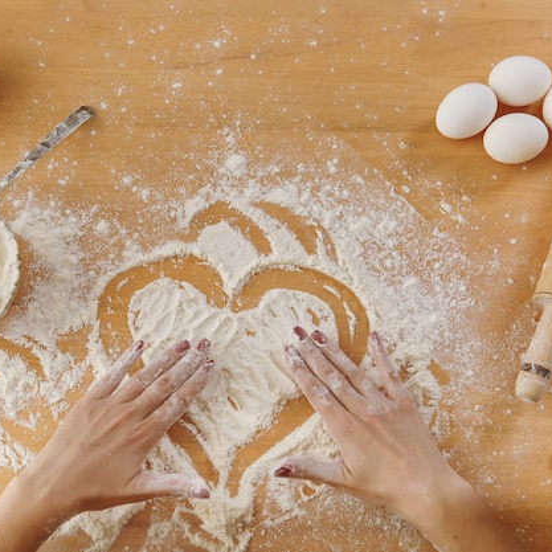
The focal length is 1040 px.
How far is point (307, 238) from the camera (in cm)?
96.6
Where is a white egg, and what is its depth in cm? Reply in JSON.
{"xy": [515, 138], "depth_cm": 93.9}
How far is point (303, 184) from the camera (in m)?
0.970
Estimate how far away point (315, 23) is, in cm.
98.8
